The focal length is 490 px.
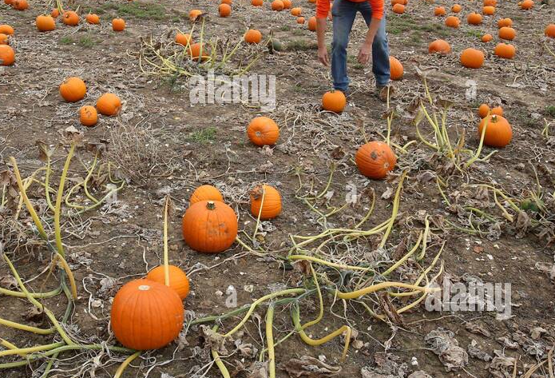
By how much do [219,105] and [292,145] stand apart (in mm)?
1516

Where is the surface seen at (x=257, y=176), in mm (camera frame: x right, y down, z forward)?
(-204, -134, 4738)

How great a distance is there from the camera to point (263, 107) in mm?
6170

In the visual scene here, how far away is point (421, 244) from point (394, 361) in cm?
112

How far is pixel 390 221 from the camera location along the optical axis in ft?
11.9

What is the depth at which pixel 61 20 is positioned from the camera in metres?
9.18

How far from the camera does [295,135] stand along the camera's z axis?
5.54 meters

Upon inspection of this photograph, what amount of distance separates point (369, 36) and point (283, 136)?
162 cm

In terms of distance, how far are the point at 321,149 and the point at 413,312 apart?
2306 millimetres

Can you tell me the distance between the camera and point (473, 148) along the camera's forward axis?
5.57 metres

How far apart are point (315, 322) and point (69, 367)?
1.41m

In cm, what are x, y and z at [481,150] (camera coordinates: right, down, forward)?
(221, -44, 556)

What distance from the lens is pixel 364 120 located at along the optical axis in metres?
6.06

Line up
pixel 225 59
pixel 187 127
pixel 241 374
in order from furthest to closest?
pixel 225 59 → pixel 187 127 → pixel 241 374

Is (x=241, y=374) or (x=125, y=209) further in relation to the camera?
(x=125, y=209)

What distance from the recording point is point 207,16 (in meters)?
10.3

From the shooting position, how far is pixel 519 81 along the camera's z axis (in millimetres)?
7789

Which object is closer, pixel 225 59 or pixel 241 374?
pixel 241 374

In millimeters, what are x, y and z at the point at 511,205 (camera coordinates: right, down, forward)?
(1911, 115, 4287)

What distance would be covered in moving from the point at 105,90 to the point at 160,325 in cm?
449

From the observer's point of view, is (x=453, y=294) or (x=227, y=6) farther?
(x=227, y=6)

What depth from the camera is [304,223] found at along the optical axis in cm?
415

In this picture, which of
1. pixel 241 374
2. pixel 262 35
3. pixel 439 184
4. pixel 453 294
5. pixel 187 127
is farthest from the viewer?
pixel 262 35
